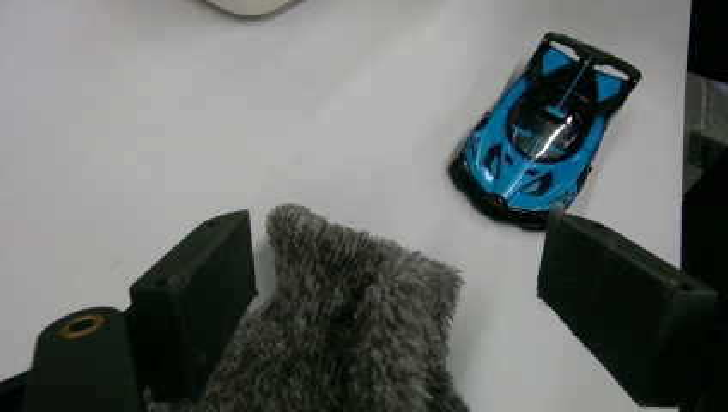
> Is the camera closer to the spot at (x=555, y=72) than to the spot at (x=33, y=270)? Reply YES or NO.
NO
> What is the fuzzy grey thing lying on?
A smooth white surface
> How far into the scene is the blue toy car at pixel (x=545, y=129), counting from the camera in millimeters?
Somewhere near 217 millimetres.
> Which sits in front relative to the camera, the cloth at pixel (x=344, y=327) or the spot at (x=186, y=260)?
That would be the spot at (x=186, y=260).
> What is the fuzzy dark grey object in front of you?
It looks like a fluffy piece of cloth.
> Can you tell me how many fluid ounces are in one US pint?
There are 16 US fluid ounces in one US pint.
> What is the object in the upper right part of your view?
A blue and black toy car
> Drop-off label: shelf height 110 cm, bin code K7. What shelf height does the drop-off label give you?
110 cm
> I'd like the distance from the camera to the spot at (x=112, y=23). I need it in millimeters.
About 272 millimetres.
